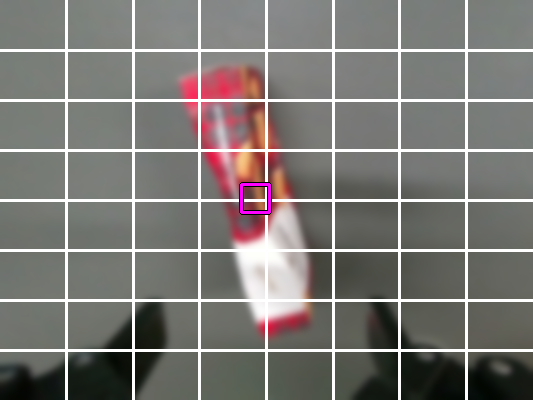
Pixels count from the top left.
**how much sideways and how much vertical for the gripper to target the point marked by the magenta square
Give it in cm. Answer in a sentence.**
You'd go 1.2 cm left and 2.9 cm up.

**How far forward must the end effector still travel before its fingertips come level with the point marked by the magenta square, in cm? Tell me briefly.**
About 10.5 cm, forward only.

